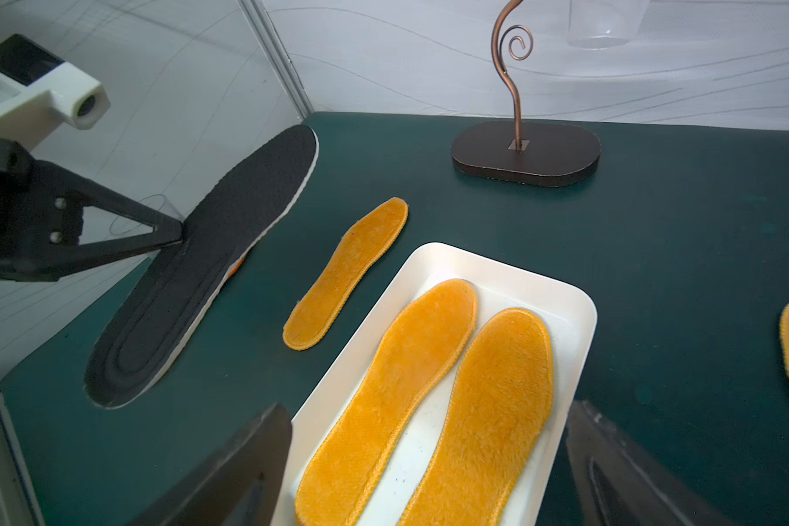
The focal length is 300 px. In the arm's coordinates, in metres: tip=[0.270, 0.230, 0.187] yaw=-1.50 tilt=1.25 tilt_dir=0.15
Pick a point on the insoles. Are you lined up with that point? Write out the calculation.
Insoles: at (482, 430)
Going straight down, the gripper lands at: (478, 506)
Gap right in the picture ~ 0.009 m
Gap up in the picture ~ 0.045 m
Picture right, in the arm's axes = (cos(yaw), sin(yaw)) = (cos(-1.50), sin(-1.50)) = (0.071, -0.997)
Picture up, in the arm's axes = (-sin(yaw), cos(yaw)) = (0.997, 0.071)
Move = gap right * picture right + gap up * picture up = 0.009 * (0.071, -0.997) + 0.045 * (0.997, 0.071) = (0.046, -0.006) m
Target = tip + move = (0.270, 0.230) + (0.046, -0.006) = (0.316, 0.224) m
Distance to move = sqrt(0.046**2 + (-0.006)**2) = 0.046 m
Lined up (within 0.02 m)? 0.046 >= 0.02, so no
